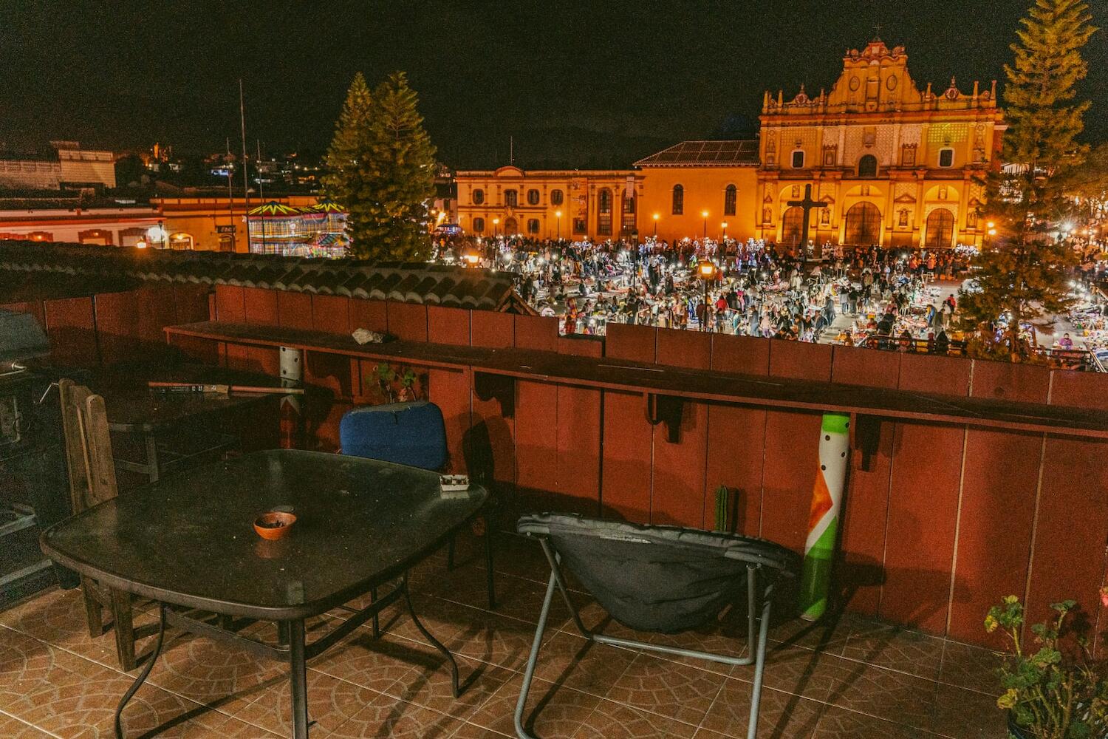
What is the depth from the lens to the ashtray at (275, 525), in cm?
279.1
